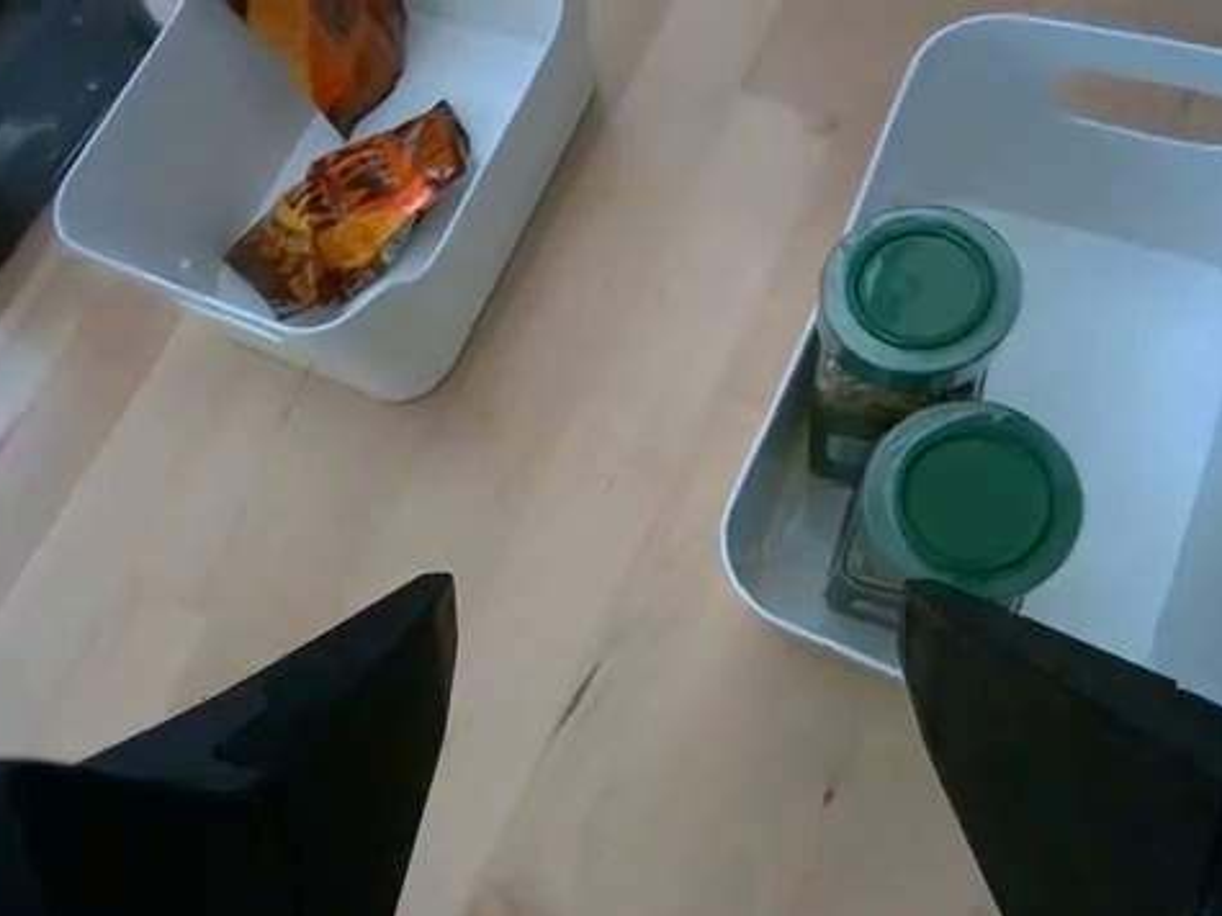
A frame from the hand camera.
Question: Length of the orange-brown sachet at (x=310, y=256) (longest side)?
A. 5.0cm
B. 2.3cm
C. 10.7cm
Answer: C

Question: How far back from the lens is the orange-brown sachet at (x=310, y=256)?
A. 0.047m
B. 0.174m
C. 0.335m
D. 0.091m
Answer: C

